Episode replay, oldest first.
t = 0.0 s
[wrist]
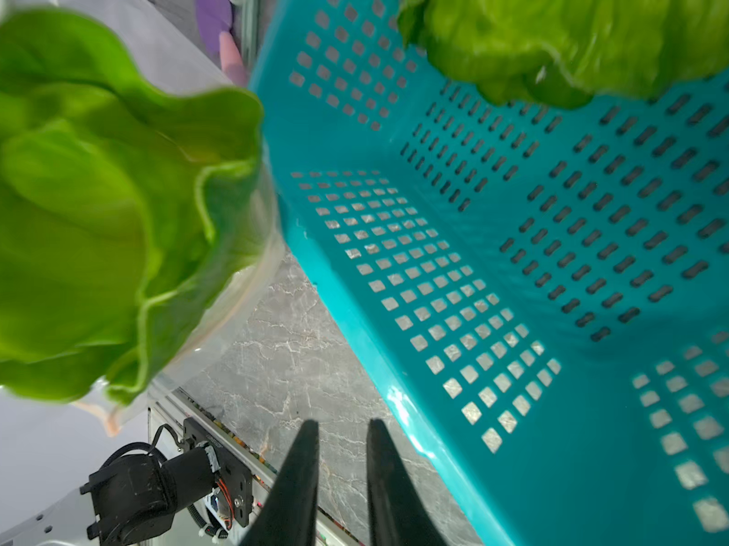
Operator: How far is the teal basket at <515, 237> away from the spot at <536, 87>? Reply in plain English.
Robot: About 7.6cm.
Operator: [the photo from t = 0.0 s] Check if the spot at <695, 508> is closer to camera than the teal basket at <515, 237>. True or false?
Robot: True.
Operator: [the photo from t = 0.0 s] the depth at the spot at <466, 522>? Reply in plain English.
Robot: Close to 22.1cm.
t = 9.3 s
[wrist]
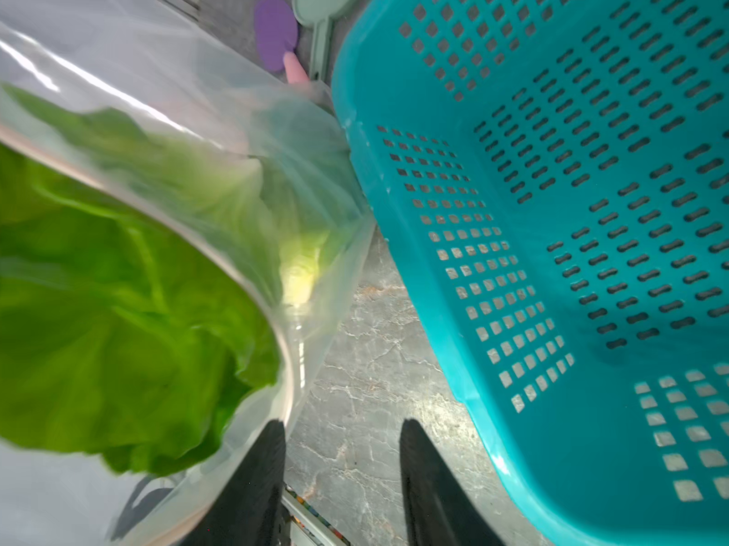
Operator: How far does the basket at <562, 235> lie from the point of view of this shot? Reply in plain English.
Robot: I'd estimate 21.0cm.
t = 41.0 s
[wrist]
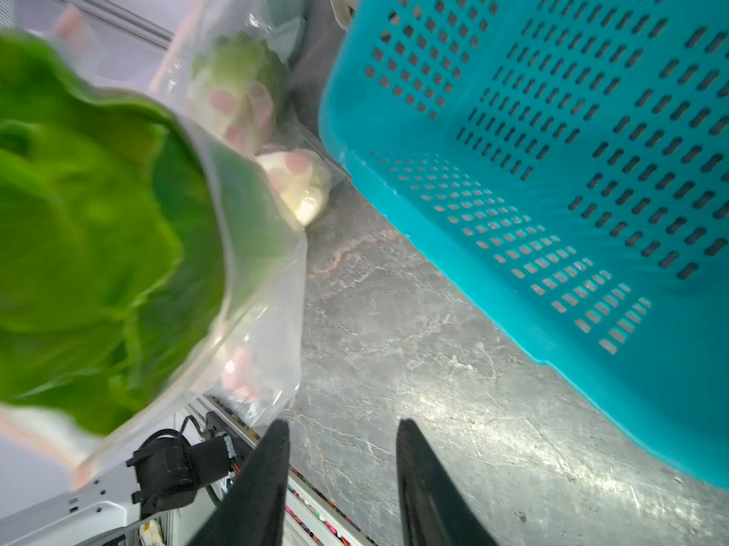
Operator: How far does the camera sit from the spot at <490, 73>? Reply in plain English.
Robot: About 24.2cm.
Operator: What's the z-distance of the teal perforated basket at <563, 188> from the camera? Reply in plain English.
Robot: About 21.2cm.
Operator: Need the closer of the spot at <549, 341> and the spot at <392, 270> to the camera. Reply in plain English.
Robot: The spot at <549, 341>.
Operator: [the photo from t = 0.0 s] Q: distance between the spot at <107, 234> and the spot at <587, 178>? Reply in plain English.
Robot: It's about 21.9cm.
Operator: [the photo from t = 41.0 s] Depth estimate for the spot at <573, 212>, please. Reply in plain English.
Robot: Close to 20.8cm.
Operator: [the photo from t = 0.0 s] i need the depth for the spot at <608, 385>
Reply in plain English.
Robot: Close to 16.1cm.
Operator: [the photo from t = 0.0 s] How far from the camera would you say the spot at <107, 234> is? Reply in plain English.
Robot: Its depth is about 9.4cm.
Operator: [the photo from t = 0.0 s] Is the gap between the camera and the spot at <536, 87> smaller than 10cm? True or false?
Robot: False.
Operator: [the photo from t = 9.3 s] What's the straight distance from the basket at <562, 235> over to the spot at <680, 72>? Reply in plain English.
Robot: roughly 9.4cm
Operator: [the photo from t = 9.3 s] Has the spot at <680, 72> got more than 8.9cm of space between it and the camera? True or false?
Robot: True.
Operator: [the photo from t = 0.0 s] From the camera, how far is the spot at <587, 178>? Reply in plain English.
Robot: Around 17.1cm.
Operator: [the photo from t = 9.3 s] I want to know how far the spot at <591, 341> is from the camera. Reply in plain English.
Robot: About 20.2cm from the camera.
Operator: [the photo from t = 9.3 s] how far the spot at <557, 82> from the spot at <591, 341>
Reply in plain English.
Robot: Estimated: 15.7cm.
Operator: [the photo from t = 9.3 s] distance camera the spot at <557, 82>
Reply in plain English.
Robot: Around 21.0cm.
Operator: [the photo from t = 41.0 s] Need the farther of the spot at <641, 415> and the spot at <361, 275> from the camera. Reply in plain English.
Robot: The spot at <361, 275> is deeper.
